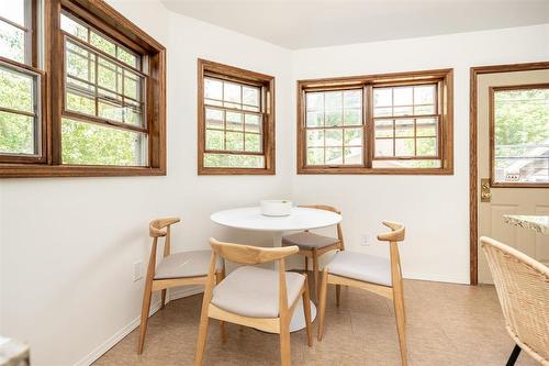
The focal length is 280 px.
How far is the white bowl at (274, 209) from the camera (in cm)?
206.8
